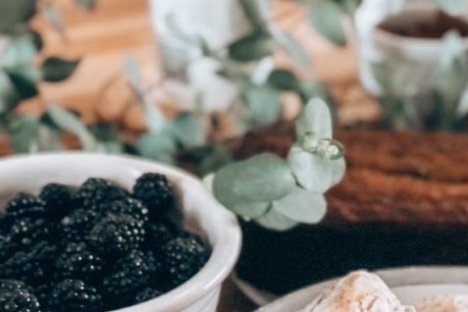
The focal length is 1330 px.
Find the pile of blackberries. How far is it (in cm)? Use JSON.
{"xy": [63, 250], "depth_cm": 54.9}
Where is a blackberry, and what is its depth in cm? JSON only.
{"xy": [14, 300], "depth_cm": 51.6}
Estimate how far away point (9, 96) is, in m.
0.668
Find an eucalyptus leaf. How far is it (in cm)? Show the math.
Position in the image: (253, 181)
Opposite edges: (213, 189), (291, 173)
Size in the image = sqrt((291 - 213)^2 + (189 - 173)^2) = 80 px
Actual size ≈ 3.5 cm
Distance = focal length * actual size / size in the image = 1330 * 3.5 / 80 = 58.2 cm
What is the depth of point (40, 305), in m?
0.526
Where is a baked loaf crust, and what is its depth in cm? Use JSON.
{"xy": [466, 209], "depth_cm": 61.3}
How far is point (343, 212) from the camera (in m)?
0.615
